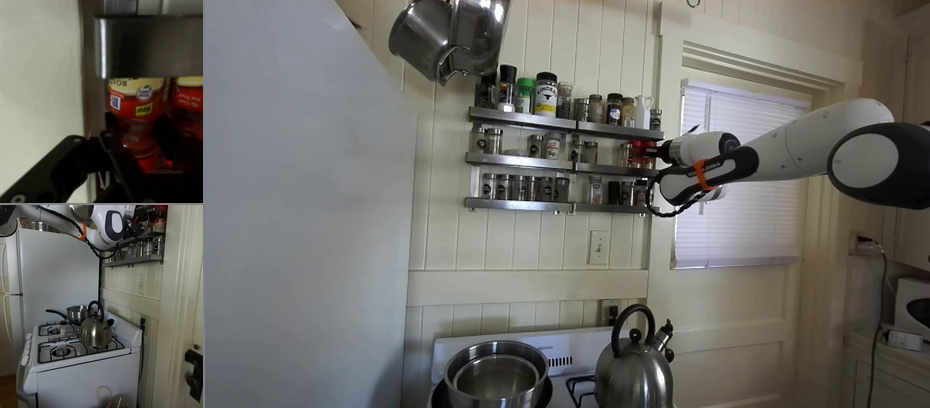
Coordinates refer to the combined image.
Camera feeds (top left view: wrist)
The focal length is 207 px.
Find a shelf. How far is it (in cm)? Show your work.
Location: (184, 46)
Endpoints: (184, 16), (185, 76)
Size in pixels = √((185 − 184)² + (76 − 16)²) = 60 px
Actual size ≈ 2.5 cm
Distance from the camera = focal length × actual size / size in pixels = 207 × 2.5 / 60 = 8.6 cm
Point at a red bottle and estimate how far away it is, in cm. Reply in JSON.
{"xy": [137, 102], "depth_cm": 13.9}
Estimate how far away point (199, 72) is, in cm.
9.2
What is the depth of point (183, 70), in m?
0.09
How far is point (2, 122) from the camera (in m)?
0.17
